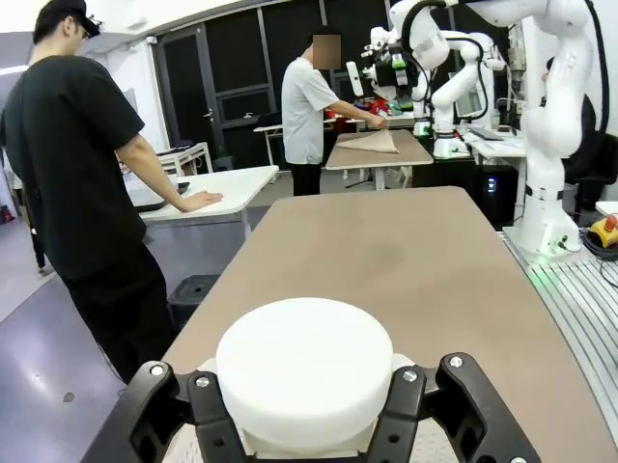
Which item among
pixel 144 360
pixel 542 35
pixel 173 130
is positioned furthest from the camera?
pixel 173 130

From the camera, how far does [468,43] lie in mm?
1525

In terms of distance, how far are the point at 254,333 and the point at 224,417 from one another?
33 millimetres

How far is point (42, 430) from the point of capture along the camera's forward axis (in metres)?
1.21

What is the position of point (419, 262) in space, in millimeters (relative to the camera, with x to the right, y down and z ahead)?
(214, 48, 647)

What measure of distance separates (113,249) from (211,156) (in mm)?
4778

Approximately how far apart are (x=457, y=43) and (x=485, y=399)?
77.95 inches

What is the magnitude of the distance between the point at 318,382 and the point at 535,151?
0.94 m

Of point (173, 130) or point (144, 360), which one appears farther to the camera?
point (173, 130)

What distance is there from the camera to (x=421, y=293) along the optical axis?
0.56 metres

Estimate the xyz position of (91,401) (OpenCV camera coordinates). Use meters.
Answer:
(-1.128, 0.854, 1.427)

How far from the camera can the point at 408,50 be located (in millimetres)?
672

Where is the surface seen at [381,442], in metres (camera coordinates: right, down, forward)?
(0.020, 0.055, 0.081)

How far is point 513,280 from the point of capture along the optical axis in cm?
54.1

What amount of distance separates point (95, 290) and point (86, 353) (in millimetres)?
1188

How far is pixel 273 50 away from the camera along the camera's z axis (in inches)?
180.79

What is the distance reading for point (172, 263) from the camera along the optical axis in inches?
117.63

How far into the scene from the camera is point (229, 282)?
0.68 meters

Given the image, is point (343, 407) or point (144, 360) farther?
point (144, 360)

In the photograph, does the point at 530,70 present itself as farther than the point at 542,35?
Yes

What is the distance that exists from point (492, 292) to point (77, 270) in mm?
1099

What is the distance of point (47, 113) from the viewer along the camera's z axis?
0.71m

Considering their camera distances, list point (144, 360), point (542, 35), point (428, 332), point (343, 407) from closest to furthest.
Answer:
1. point (343, 407)
2. point (428, 332)
3. point (144, 360)
4. point (542, 35)
